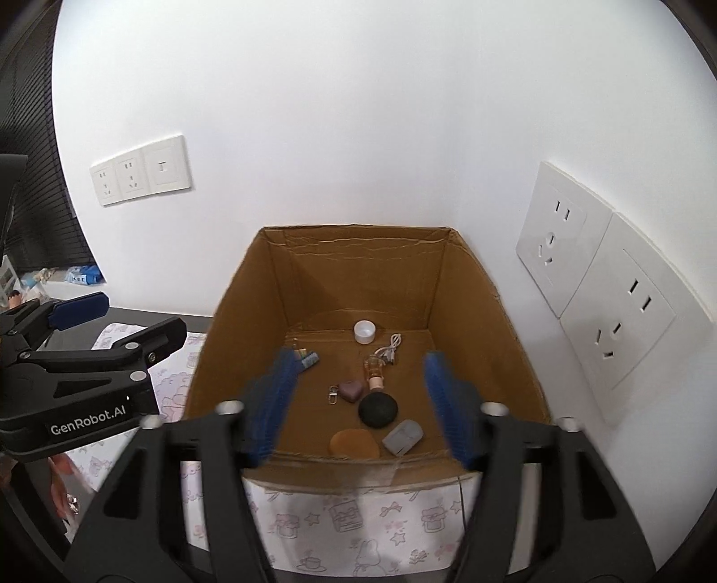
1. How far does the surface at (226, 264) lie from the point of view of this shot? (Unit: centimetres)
around 44.9 cm
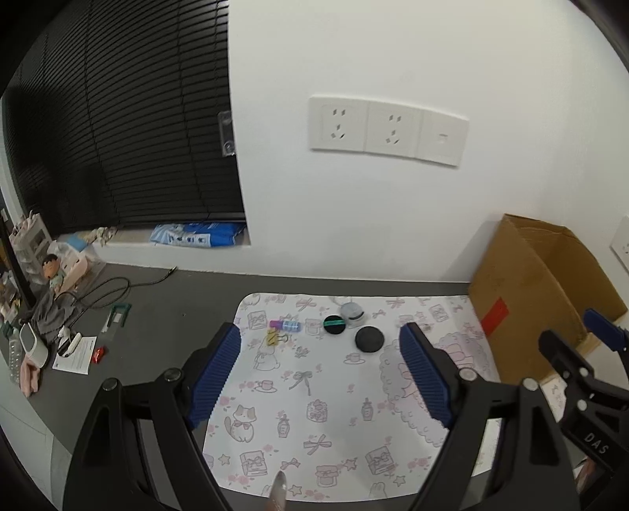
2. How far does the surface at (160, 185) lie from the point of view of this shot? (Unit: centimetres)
around 44.7 cm
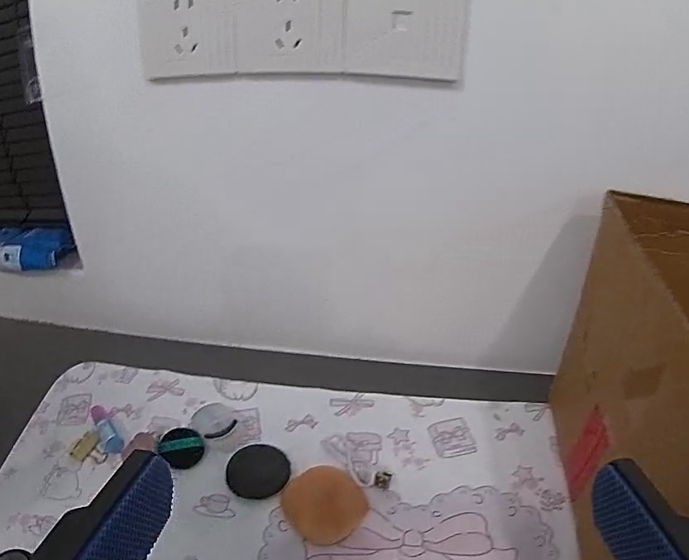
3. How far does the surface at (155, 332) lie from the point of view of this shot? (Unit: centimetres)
around 56.2 cm
